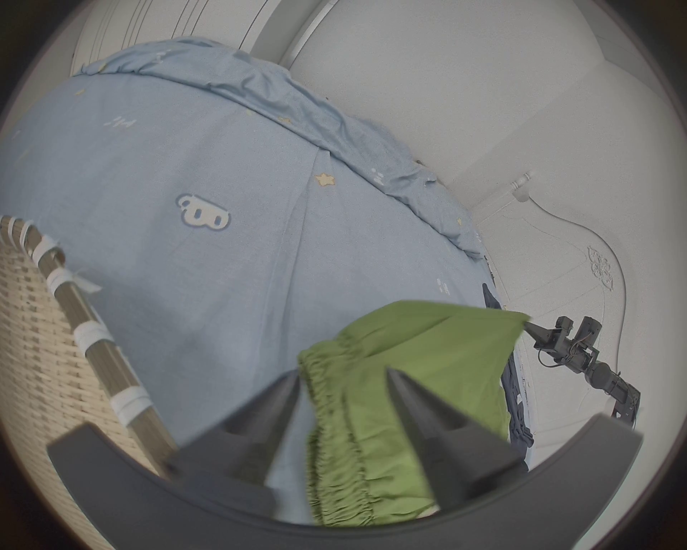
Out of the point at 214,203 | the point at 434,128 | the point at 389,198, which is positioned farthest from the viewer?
the point at 434,128

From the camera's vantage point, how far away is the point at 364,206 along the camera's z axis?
11.99 inches

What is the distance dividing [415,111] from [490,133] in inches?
25.92

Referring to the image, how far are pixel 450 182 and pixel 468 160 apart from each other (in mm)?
259

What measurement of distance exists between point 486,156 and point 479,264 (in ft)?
3.725

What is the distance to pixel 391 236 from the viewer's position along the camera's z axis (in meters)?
0.310

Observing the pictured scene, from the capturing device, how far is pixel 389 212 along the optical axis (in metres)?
0.358

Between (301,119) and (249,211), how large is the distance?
0.289 meters

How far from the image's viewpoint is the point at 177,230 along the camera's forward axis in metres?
0.113

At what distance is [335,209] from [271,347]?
195 mm

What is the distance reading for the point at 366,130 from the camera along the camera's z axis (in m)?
0.416

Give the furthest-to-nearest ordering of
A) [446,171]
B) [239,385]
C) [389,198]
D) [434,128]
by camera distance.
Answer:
[446,171] > [434,128] > [389,198] > [239,385]

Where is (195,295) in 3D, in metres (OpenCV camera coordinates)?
(-0.101, 0.014, 0.106)

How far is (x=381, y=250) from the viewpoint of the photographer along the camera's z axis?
0.886 feet

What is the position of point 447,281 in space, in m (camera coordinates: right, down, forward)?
(0.232, 0.013, 0.382)

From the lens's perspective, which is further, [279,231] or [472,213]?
[472,213]

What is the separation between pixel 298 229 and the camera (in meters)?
0.191

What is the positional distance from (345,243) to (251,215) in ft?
0.368

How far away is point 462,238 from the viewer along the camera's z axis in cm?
58.2

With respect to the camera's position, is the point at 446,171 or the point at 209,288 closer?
the point at 209,288

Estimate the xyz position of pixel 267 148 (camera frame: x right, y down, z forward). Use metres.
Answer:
(-0.111, -0.187, 0.228)

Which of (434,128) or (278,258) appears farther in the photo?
(434,128)

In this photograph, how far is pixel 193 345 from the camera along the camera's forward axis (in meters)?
0.092
